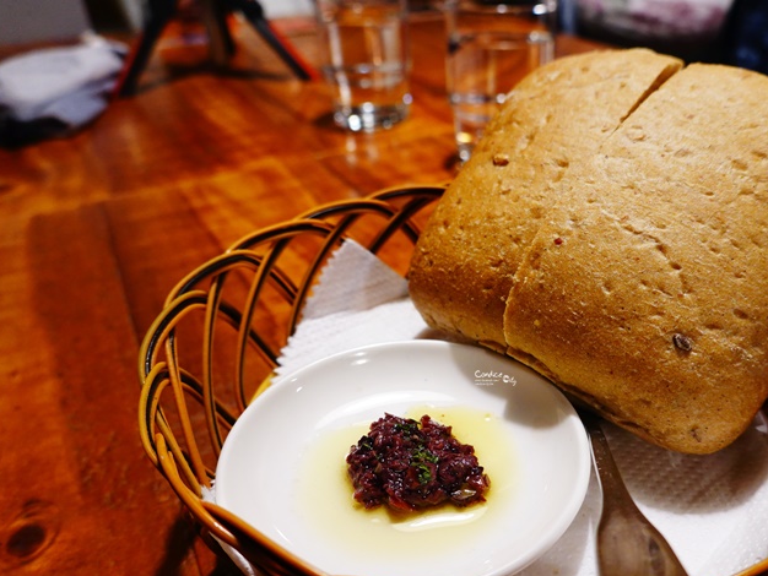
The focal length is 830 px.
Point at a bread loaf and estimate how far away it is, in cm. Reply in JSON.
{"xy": [648, 238], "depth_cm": 23.0}
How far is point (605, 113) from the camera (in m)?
0.26
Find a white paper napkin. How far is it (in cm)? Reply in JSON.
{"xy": [660, 481], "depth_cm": 23.7}
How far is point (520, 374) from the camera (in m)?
0.26
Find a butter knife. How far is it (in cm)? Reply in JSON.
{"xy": [641, 563], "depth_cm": 18.6}
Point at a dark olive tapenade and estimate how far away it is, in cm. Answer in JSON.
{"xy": [414, 466], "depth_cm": 22.4}
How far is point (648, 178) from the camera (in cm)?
23.7
